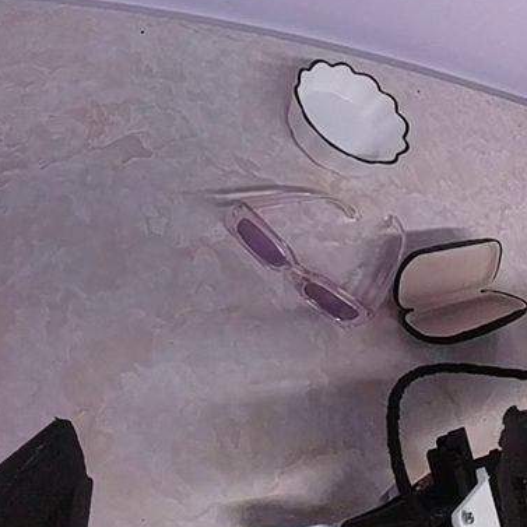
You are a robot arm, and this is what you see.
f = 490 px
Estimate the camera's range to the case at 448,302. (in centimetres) About 48.6 centimetres
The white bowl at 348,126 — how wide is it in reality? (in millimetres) About 137 millimetres
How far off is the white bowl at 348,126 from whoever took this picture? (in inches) About 21.8 inches
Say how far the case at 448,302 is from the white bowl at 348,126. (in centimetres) About 22.3 centimetres
